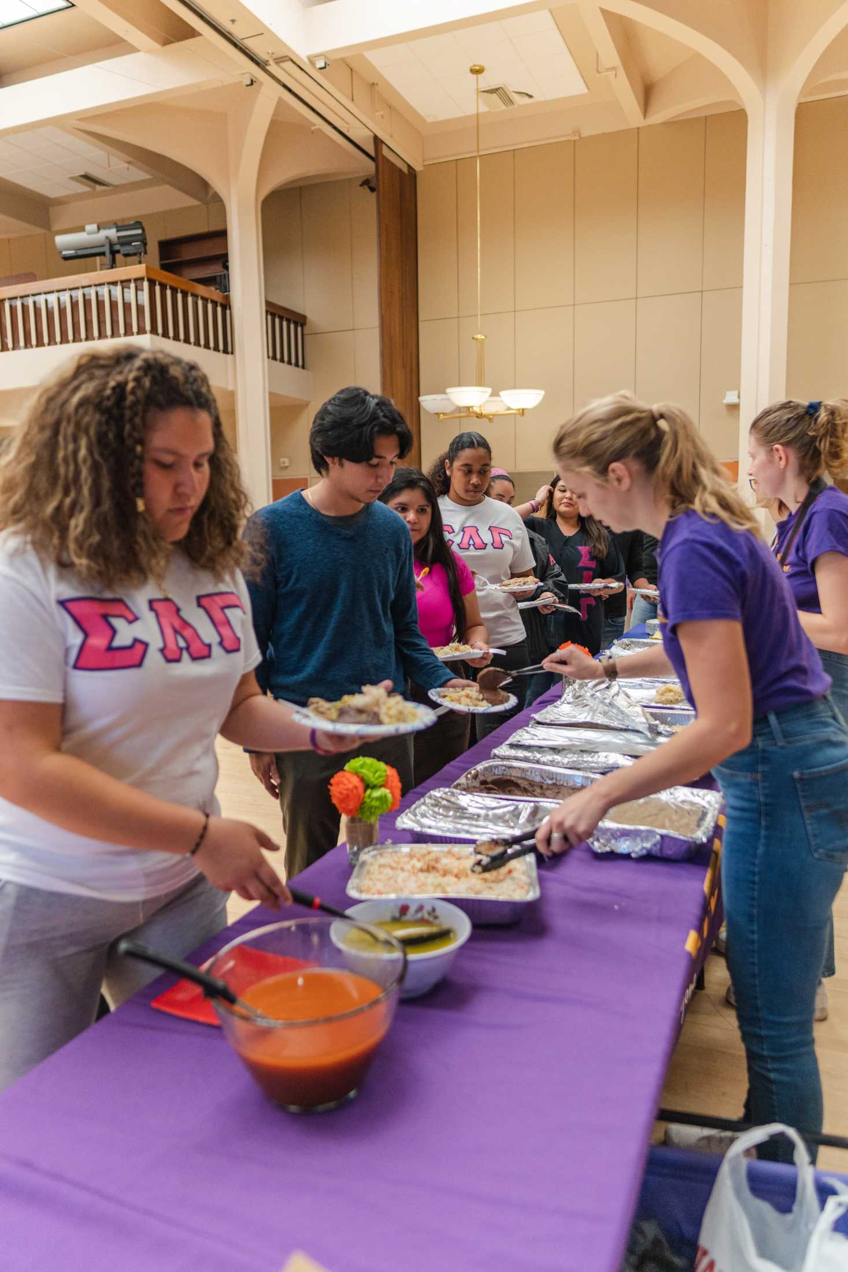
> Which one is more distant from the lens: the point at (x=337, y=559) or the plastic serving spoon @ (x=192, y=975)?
point at (x=337, y=559)
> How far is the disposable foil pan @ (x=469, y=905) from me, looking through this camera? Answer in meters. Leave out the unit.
1.96
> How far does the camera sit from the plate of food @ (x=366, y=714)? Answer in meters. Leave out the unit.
2.05
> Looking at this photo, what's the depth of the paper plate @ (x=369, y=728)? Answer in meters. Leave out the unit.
1.97
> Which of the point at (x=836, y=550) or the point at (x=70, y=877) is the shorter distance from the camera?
point at (x=70, y=877)
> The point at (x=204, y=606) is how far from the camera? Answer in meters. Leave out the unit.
1.94
